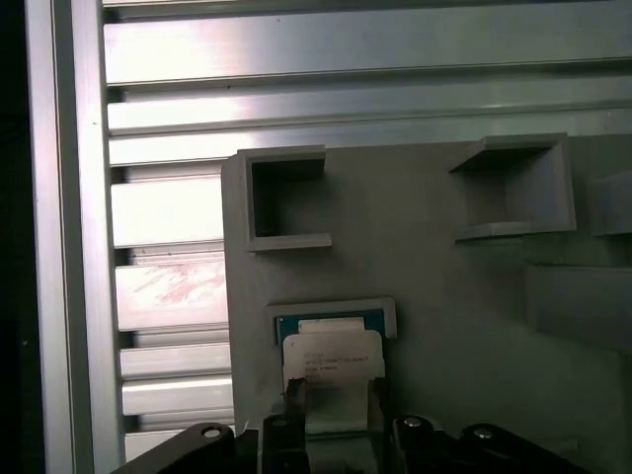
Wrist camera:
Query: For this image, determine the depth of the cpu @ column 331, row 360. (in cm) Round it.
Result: Its depth is about 17 centimetres.
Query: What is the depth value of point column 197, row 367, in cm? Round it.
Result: The camera is 19 centimetres from point column 197, row 367.
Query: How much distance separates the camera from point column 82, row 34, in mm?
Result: 190 millimetres from the camera.
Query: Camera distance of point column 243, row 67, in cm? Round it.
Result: I'd say 19 centimetres.
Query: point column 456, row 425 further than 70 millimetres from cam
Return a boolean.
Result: true
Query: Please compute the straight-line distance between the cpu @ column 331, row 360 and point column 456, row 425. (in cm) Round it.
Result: Roughly 7 centimetres in a straight line.
